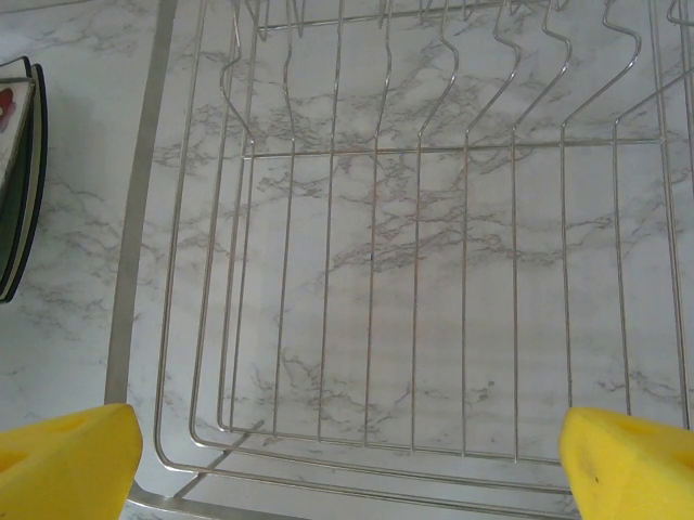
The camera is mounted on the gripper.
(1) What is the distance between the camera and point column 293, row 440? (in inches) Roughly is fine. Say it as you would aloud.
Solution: Twelve inches.
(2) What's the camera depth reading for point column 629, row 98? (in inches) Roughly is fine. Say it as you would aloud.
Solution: Eleven inches.
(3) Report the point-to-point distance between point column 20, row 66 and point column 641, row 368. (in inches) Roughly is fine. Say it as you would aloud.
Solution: Twenty-one inches.
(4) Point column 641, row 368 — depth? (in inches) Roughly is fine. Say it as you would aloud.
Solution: Ten inches.
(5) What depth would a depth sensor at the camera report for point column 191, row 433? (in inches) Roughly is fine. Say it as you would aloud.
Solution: Eleven inches.
